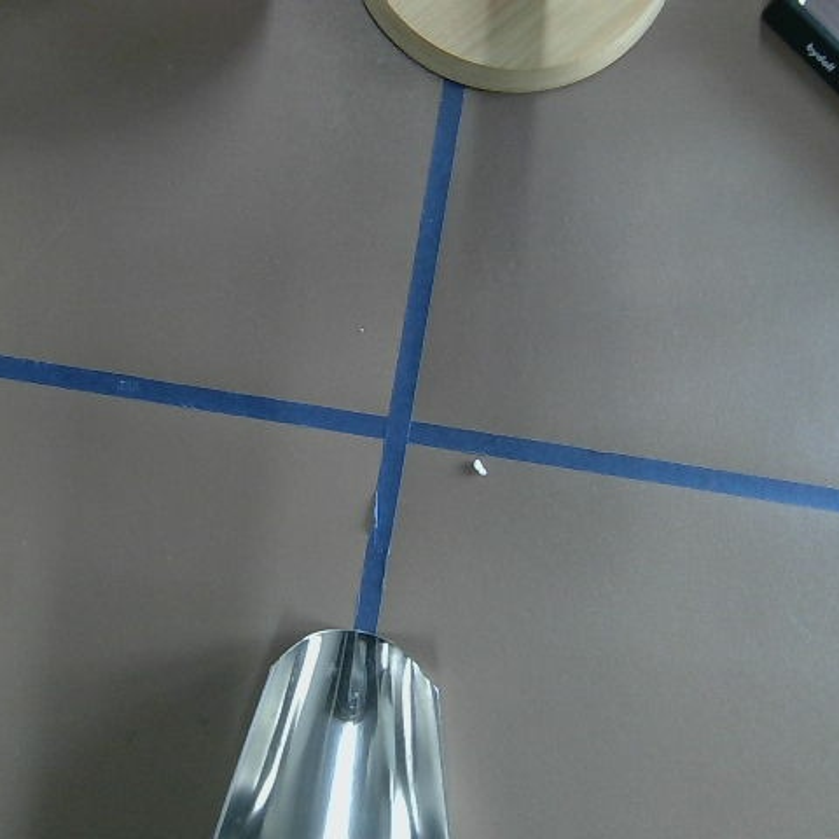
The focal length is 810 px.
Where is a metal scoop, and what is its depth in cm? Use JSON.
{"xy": [339, 761], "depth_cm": 32.9}
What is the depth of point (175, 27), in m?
0.363
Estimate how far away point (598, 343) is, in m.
0.359
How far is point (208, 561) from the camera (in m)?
0.353
